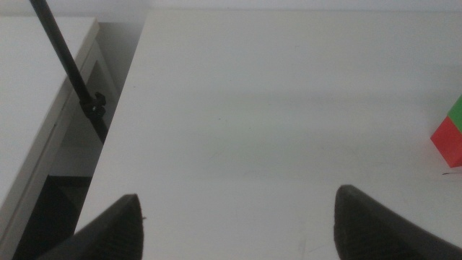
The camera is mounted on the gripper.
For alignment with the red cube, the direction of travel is right.
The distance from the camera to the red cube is 16.2 inches.
